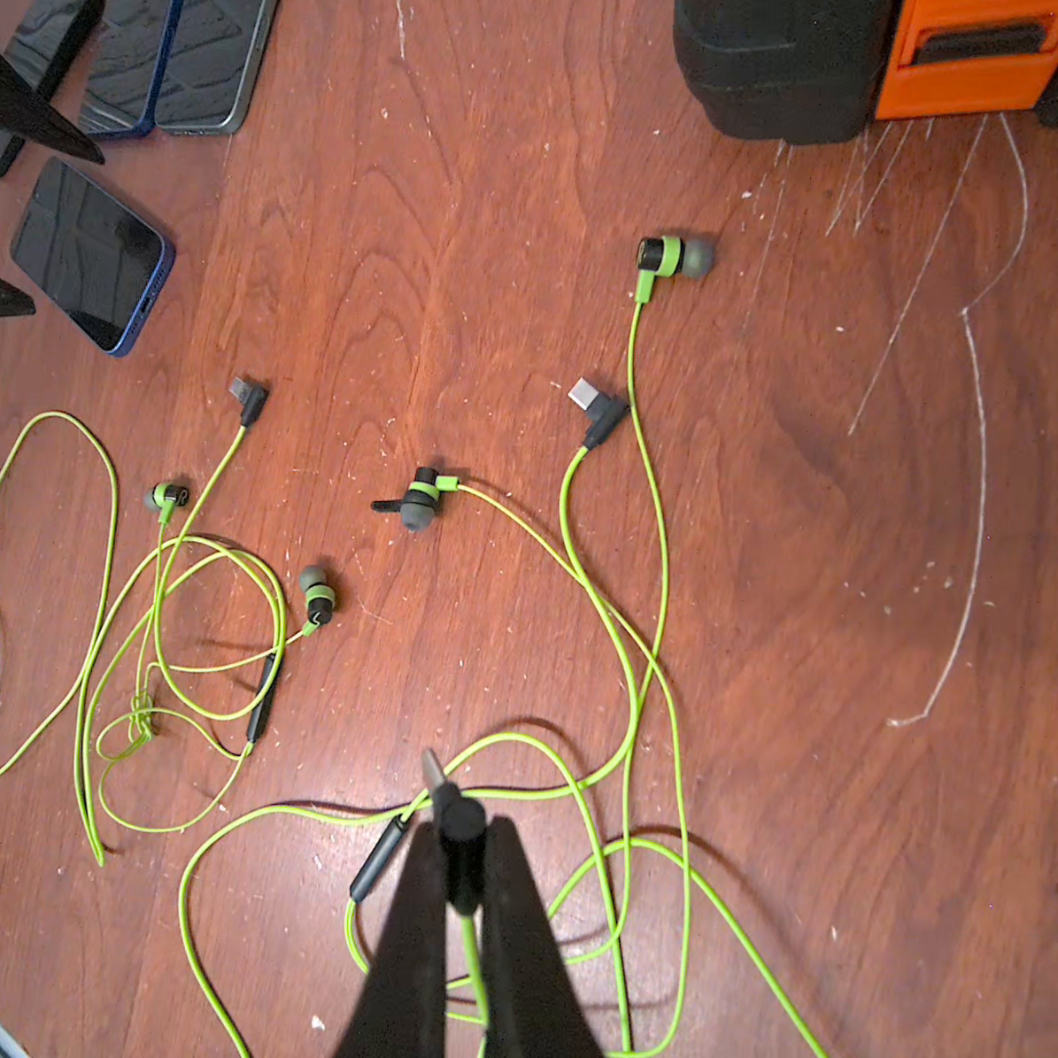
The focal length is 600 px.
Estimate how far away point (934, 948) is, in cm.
15.7
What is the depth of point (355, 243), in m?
0.274
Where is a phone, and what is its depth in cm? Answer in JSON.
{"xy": [87, 248], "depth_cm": 35.9}
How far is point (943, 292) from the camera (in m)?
0.172
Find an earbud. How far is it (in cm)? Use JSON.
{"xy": [671, 255], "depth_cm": 19.7}
